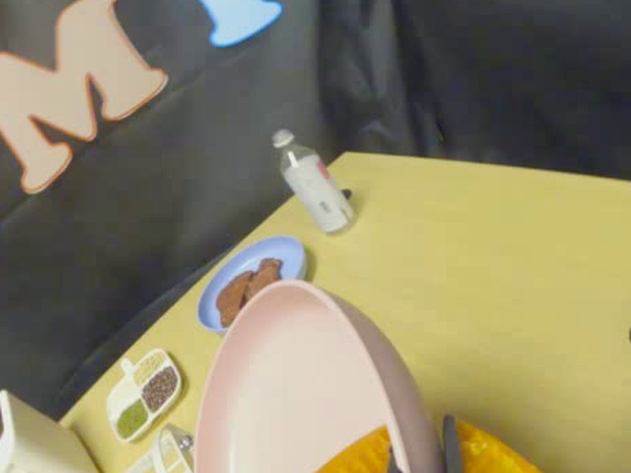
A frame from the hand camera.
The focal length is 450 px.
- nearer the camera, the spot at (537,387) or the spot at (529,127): The spot at (537,387).
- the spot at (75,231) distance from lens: 882 mm.
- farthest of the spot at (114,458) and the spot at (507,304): The spot at (114,458).
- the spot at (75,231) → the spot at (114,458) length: 532 mm.
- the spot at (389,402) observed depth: 120 mm.
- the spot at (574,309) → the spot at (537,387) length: 110 mm.
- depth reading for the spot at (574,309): 408 mm.
